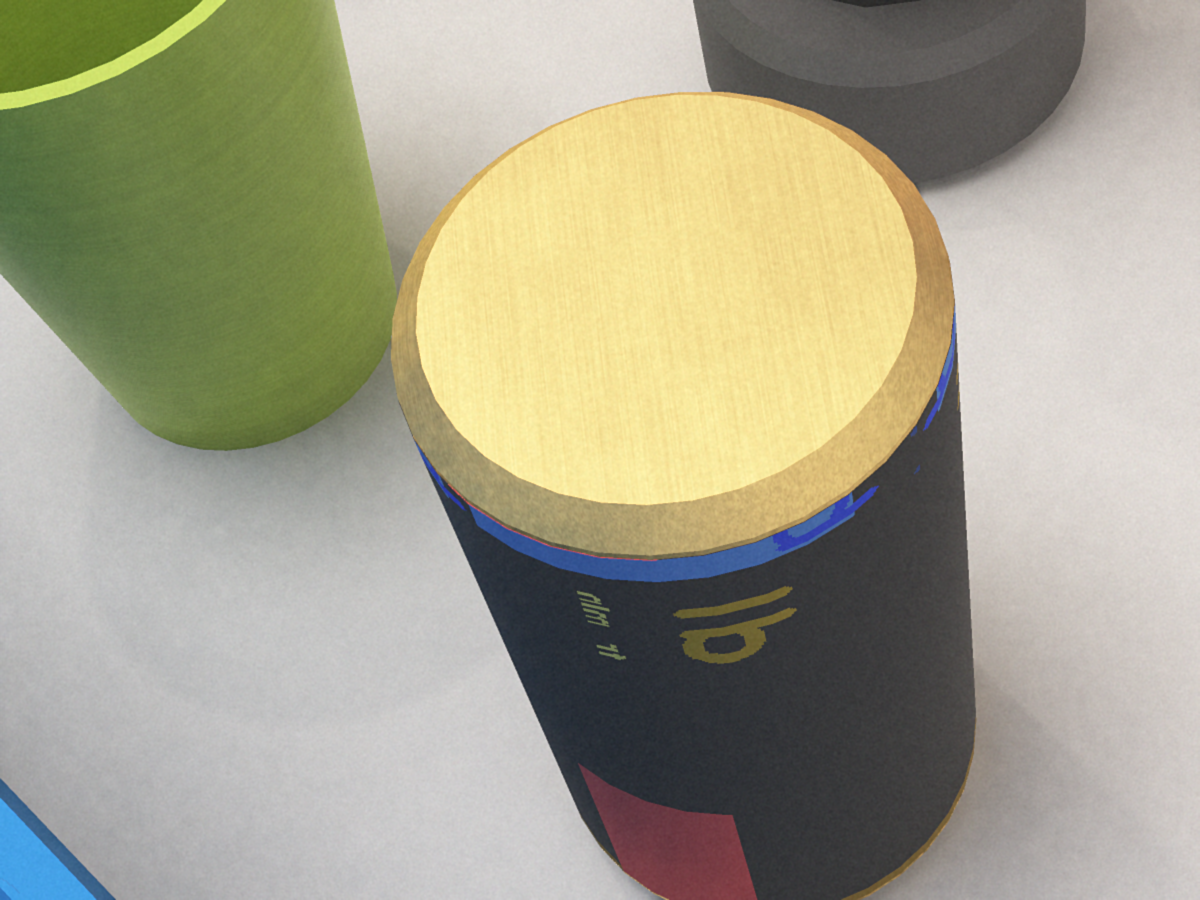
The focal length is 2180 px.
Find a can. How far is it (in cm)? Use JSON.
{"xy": [711, 483], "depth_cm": 23.5}
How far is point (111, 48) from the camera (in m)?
0.392
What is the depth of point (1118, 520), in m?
0.362
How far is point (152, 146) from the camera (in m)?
0.318
